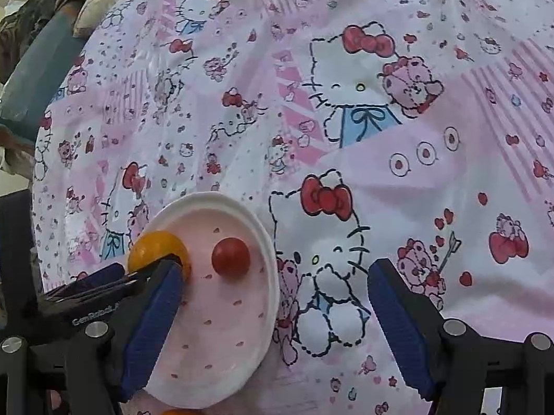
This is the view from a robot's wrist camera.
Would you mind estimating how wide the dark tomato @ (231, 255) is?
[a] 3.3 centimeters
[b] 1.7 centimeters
a
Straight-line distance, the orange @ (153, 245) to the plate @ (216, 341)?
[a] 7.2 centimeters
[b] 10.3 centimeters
b
